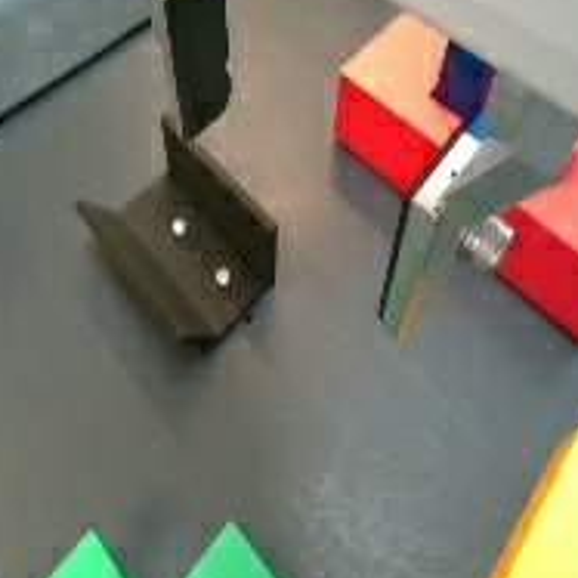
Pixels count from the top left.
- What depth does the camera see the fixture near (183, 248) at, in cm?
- It's roughly 36.1 cm from the lens.
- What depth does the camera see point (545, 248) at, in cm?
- 32.9 cm or so.
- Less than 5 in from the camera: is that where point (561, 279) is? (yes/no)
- No.
